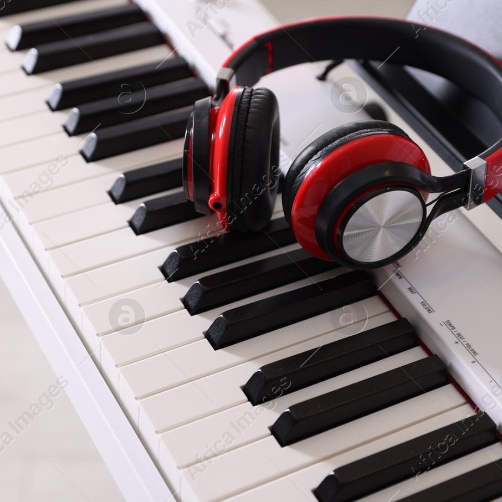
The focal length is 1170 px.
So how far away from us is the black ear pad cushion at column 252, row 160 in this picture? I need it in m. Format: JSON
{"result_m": 0.558}
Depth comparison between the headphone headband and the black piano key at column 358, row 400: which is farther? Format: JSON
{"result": "headphone headband"}
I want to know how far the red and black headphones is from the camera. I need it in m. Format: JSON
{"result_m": 0.534}
